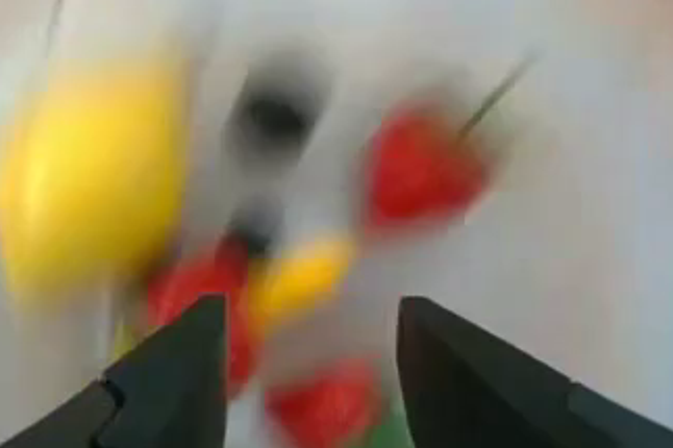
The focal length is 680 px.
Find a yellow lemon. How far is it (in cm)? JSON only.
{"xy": [92, 182], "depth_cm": 12.6}
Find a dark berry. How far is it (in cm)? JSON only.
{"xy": [280, 107], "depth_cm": 17.1}
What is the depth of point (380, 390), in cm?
17.4
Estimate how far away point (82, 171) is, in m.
0.125
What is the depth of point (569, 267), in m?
0.181
